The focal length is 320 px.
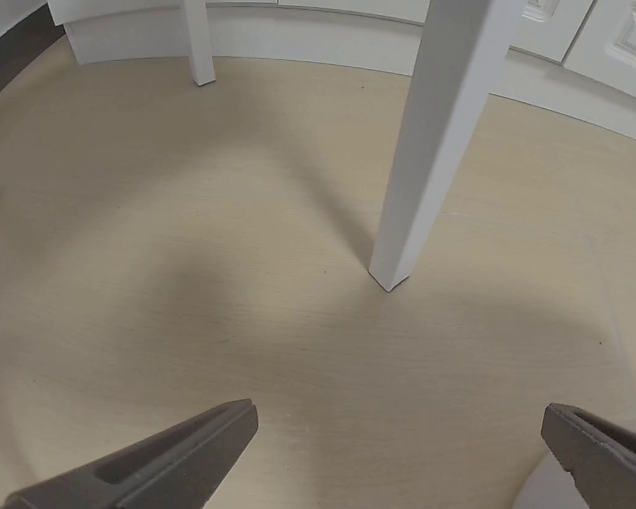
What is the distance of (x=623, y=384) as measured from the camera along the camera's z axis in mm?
184

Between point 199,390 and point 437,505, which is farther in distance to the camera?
point 199,390

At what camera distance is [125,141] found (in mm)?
350

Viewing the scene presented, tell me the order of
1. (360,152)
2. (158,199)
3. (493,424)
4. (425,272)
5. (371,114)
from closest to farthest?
(493,424)
(425,272)
(158,199)
(360,152)
(371,114)

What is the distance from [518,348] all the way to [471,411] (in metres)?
0.068

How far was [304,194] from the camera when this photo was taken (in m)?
0.297

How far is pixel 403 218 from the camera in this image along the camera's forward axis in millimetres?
171

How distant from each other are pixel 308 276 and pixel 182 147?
0.214 metres

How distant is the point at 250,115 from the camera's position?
365 millimetres

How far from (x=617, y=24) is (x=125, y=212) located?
0.634m

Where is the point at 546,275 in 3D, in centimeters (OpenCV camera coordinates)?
(21.2, 2.1, 24.6)

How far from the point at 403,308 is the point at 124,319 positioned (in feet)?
0.723

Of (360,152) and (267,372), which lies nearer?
(267,372)

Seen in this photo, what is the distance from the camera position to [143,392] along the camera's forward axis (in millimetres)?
210

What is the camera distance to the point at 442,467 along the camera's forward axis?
17.4 cm

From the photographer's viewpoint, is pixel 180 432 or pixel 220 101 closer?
pixel 180 432

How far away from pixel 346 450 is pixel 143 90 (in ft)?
1.634

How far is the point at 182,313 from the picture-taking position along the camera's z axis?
24.0cm

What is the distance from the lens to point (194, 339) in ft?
0.752

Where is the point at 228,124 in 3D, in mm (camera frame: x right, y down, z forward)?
(-108, -148, 357)

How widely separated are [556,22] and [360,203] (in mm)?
367

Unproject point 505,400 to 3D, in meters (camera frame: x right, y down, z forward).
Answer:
(0.133, 0.111, 0.193)

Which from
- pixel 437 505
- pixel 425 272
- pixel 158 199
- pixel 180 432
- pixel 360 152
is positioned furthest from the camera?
pixel 360 152
